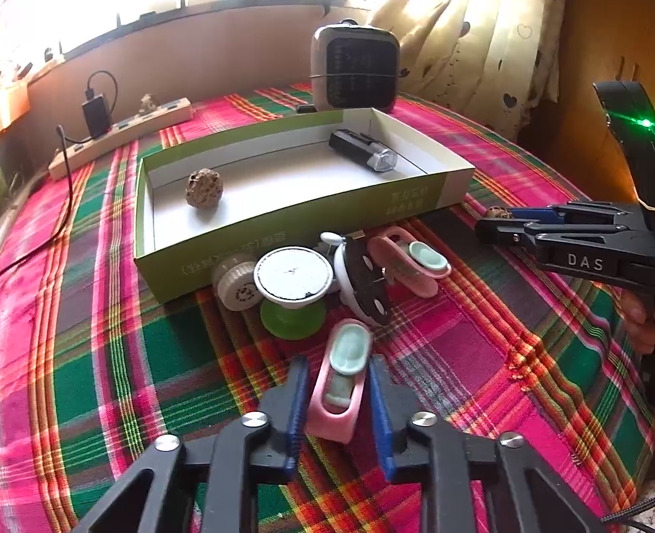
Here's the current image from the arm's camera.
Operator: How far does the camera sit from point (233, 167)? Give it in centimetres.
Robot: Depth: 24.6 centimetres.
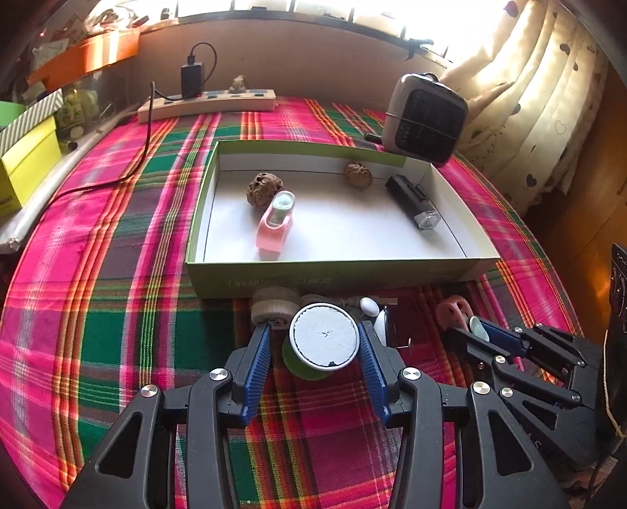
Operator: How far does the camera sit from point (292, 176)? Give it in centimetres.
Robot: Depth: 22.7 centimetres.
